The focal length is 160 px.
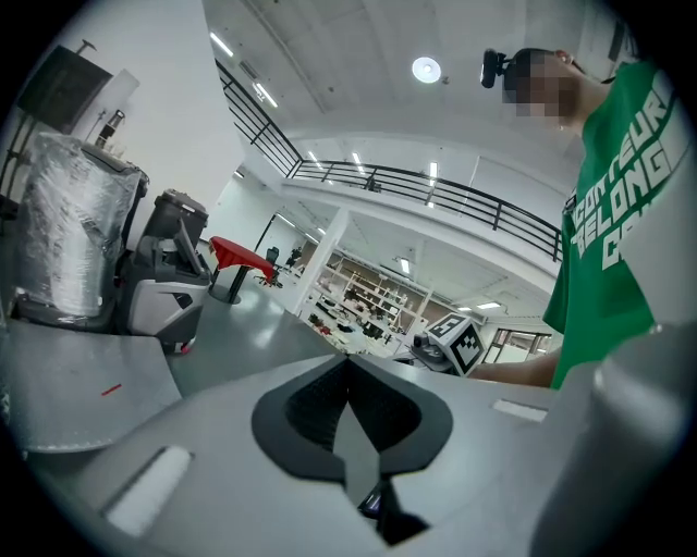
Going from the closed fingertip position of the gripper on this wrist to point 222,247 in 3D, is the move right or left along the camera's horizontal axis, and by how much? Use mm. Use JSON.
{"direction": "left", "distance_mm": 1523}

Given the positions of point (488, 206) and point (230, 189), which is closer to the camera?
point (488, 206)

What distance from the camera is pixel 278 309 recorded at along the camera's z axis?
3.050m

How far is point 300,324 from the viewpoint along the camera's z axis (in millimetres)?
2938

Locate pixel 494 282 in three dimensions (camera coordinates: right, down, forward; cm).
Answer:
(314.0, -0.6, 283.7)

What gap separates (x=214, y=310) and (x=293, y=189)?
3423 millimetres

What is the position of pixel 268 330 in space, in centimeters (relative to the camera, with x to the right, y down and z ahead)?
(-107.6, 65.8, 212.6)

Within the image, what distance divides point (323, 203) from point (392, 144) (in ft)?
7.425

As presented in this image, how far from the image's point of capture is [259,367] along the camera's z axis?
136.7cm

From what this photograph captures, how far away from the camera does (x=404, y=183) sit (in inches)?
120.34

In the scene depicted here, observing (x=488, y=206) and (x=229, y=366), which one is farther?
(x=488, y=206)

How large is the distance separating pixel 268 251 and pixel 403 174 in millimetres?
4126

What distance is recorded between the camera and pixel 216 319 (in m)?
1.588

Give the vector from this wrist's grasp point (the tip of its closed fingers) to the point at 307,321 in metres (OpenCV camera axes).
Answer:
(-0.820, 0.763, 3.265)

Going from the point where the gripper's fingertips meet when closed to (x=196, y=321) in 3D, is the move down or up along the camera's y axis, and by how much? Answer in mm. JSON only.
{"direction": "down", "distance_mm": 230}

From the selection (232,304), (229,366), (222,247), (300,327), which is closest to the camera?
(229,366)

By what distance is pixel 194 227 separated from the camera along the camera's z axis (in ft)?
4.049

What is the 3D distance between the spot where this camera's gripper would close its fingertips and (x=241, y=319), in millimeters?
2332

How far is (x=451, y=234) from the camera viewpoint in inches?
91.68

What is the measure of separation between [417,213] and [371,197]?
33.80 inches

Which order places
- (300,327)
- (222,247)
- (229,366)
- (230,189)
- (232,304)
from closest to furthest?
(229,366) → (222,247) → (232,304) → (300,327) → (230,189)

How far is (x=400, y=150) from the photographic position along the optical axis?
3311 mm

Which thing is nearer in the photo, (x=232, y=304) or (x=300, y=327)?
(x=232, y=304)

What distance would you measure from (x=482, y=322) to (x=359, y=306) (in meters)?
5.524

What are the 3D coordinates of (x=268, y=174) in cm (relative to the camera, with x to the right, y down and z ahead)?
(-194.8, -270.6, 350.4)

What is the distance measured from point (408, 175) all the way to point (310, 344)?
3.684 m

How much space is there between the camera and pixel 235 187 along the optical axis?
3.699 meters
